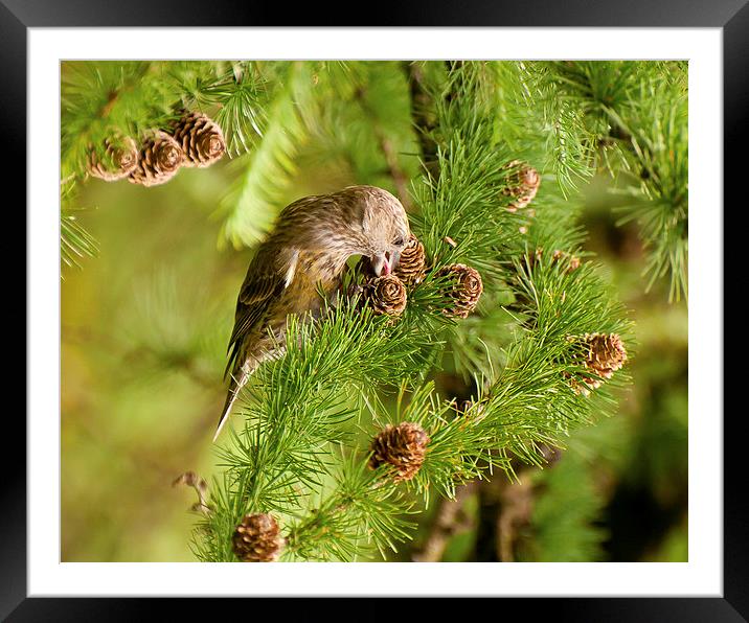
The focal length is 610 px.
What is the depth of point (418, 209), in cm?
27.6
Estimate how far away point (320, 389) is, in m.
0.25
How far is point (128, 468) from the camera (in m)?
0.28
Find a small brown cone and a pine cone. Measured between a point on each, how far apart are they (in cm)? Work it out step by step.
Small brown cone: pixel (599, 360), depth ≈ 27.3 cm
Pine cone: pixel (400, 450), depth ≈ 26.2 cm
Offset in the image plane ≈ 9.8 cm
Depth offset = 27.3 - 26.2 = 1.1 cm
Distance = √(offset in the image plane² + depth offset²) = √(9.8² + 1.1²) = 9.9 cm
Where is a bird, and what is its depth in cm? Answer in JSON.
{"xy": [308, 271], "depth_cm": 27.2}
